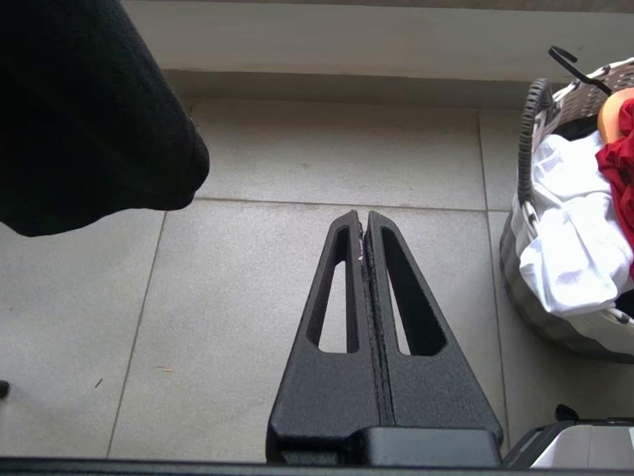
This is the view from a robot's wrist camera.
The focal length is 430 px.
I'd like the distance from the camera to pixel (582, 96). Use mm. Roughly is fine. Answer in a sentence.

The camera is 493 millimetres from pixel (582, 96).

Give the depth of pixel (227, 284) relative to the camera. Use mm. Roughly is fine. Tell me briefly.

Close to 743 millimetres.

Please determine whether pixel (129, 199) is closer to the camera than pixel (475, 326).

yep

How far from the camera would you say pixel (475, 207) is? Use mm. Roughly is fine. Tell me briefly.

Close to 794 millimetres.

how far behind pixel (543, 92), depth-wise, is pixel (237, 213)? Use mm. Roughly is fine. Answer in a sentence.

That's about 387 millimetres.

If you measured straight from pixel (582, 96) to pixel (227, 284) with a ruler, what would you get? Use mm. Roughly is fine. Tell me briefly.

Approximately 579 millimetres.

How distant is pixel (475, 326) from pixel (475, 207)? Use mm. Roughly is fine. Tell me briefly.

Around 225 millimetres, point to point.

